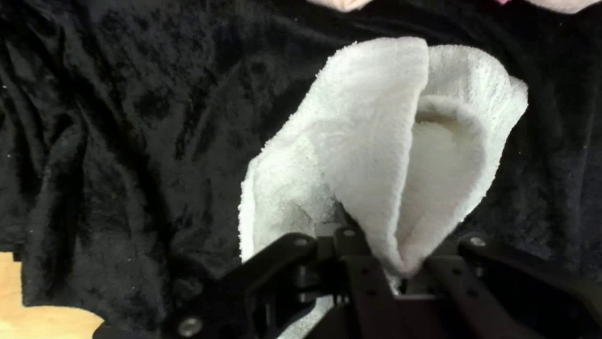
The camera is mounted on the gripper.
Is it more than 5.6cm from the camera to pixel column 571, row 294? Write 1 for yes and 0 for no.
1
Is pixel column 360, row 208 farther from the camera than pixel column 130, row 222? Write 1 for yes and 0 for no.
0
Give me the depth of pixel column 312, row 76.
19.2cm.
Does pixel column 308, row 277 fall at a range of less than 30cm from the camera? Write 1 for yes and 0 for no.
1
how far away is pixel column 75, row 288 from the camera in this shot
22.4cm.
What's the distance between pixel column 75, row 288 and pixel column 308, row 277?
18.6cm.
